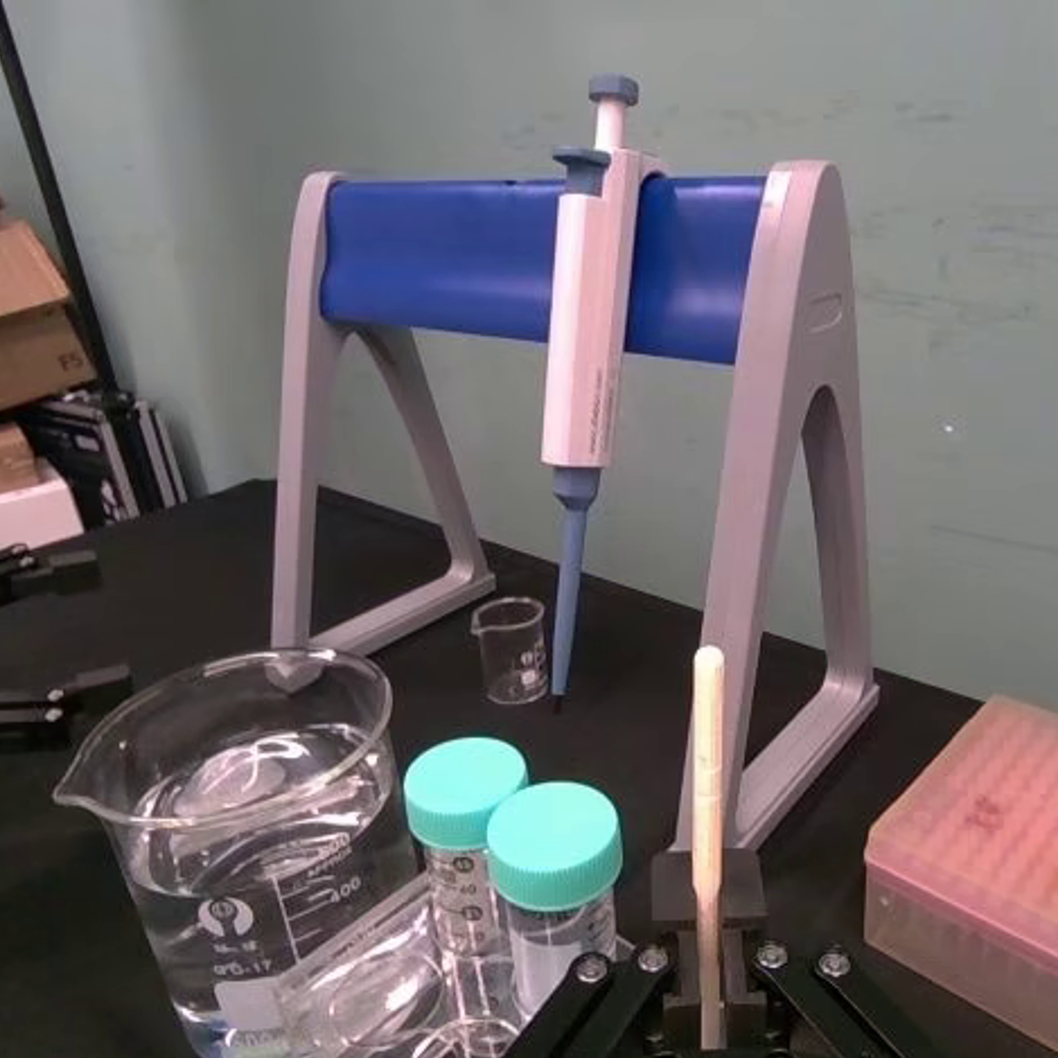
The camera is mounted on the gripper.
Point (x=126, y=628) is 0 mm above the table.
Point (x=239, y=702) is 105 mm above the table.
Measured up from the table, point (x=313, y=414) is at 156 mm.
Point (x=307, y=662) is 116 mm above the table.
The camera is 279 mm above the table.
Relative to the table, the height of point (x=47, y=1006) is 0 mm.
